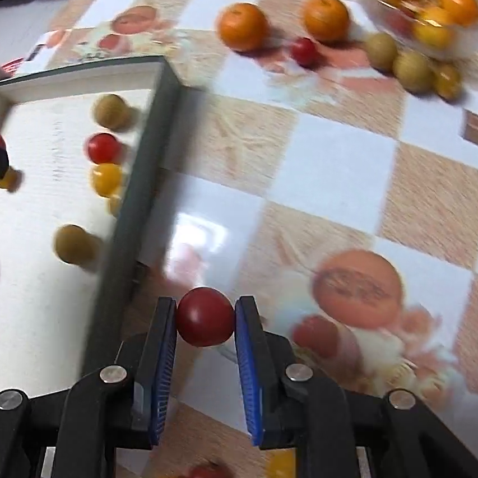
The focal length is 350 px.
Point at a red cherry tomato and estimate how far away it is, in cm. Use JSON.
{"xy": [204, 315], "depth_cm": 11.6}
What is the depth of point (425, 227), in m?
0.165
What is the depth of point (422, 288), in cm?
15.7
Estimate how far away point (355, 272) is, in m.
0.172
